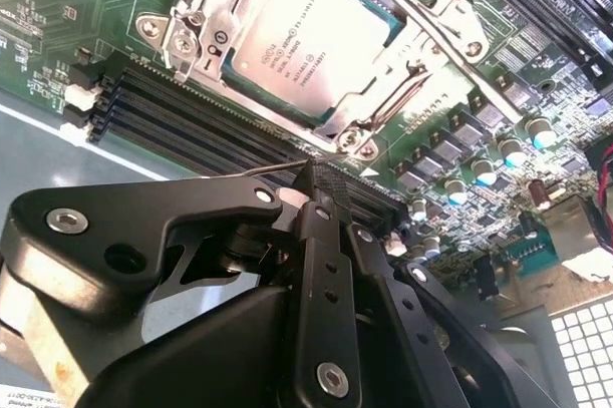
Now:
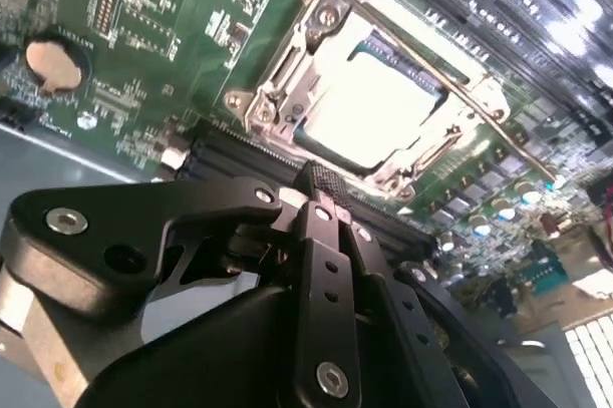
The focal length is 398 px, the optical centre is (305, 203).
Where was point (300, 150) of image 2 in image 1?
[233, 92]
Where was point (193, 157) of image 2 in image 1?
[105, 99]
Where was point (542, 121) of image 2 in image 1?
[530, 60]
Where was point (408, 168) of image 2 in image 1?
[367, 120]
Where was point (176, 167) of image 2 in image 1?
[85, 110]
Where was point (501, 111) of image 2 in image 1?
[478, 45]
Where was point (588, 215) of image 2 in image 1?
[587, 183]
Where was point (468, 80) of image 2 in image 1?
[434, 1]
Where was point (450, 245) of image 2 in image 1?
[423, 214]
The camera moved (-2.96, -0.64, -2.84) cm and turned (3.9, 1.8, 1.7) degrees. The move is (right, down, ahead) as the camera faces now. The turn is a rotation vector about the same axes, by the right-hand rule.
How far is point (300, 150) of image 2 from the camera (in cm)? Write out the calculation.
In image 1: (233, 92)
Lens distortion: small
With the camera's turn undone = (233, 92) rotated by (-3.9, -1.8, -1.7) degrees = (218, 122)
Disparity in x = 218 - 300 = -82 px
Pixels from centre = 218 - 305 = -87 px
Depth = (focal length × move right - pixels from centre × move ahead) / disparity = (398 × (-2.96) - (-87) × (-2.84)) / (-82) = (-1178.08 - 247.08) / (-82) = -1425.16 / (-82) = 17.4 cm
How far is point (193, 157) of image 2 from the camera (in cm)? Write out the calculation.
In image 1: (105, 99)
Lens distortion: small
With the camera's turn undone = (105, 99) rotated by (-3.9, -1.8, -1.7) degrees = (90, 132)
Disparity in x = 90 - 193 = -103 px
Pixels from centre = 90 - 305 = -215 px
Depth = (focal length × move right - pixels from centre × move ahead) / disparity = (398 × (-2.96) - (-215) × (-2.84)) / (-103) = (-1178.08 - 610.6) / (-103) = -1788.68 / (-103) = 17.4 cm
